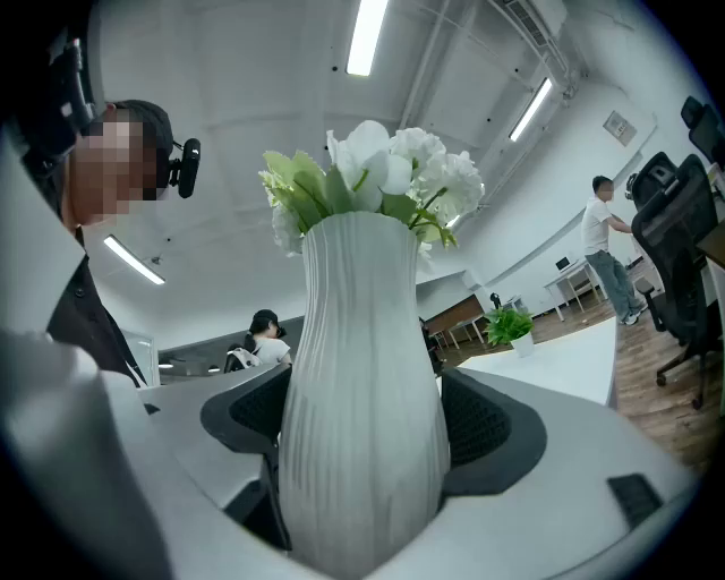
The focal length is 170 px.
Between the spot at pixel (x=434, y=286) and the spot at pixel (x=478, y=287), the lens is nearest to the spot at pixel (x=478, y=287).
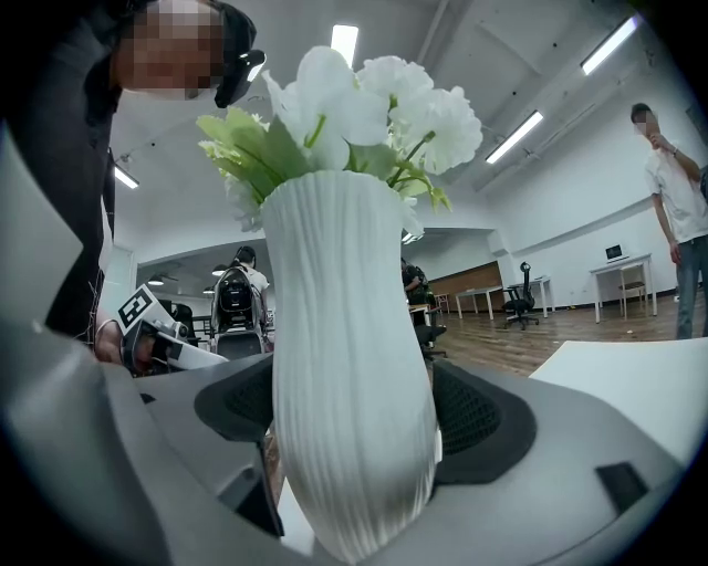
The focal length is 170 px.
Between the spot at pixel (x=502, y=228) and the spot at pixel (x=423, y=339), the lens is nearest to the spot at pixel (x=423, y=339).
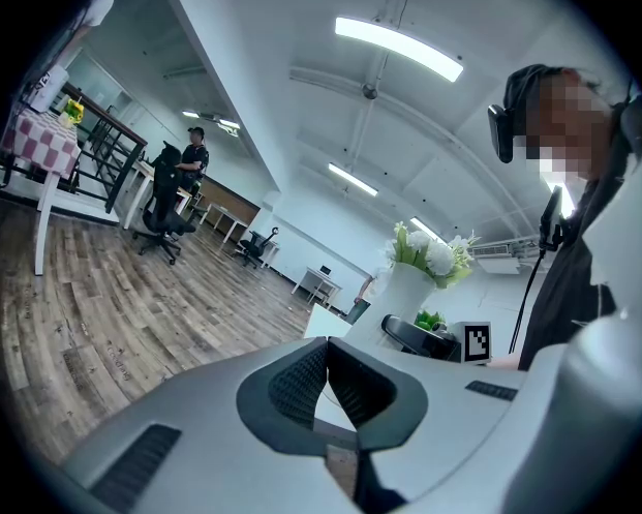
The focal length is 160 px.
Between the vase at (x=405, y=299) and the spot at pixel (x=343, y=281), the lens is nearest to the vase at (x=405, y=299).
